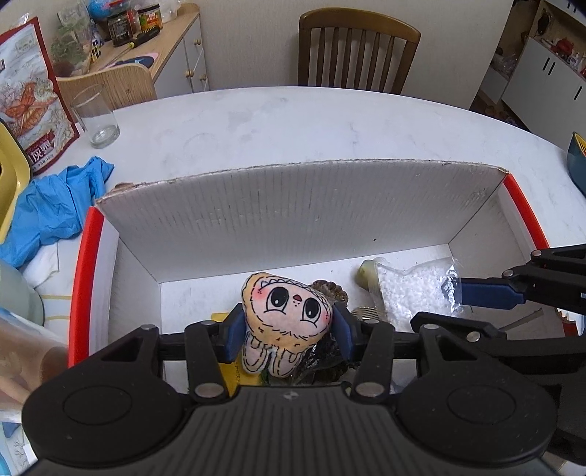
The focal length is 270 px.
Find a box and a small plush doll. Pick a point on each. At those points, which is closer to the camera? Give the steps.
Box: pixel (167, 253), depth ≈ 17.7 cm
Small plush doll: pixel (288, 314), depth ≈ 13.3 cm
Comparison: 13.3 < 17.7
Closer to the camera: small plush doll
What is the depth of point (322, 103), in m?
0.350
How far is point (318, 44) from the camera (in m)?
0.770
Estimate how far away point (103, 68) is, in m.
0.394
